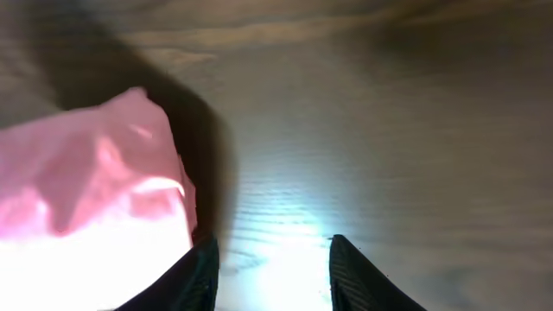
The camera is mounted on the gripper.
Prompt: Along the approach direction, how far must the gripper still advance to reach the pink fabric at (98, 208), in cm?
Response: 7.9cm more.

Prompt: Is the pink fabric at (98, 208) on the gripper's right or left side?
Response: Hmm, left.

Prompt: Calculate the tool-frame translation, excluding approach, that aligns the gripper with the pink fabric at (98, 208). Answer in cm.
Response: Go 11.6cm left and 3.8cm down.

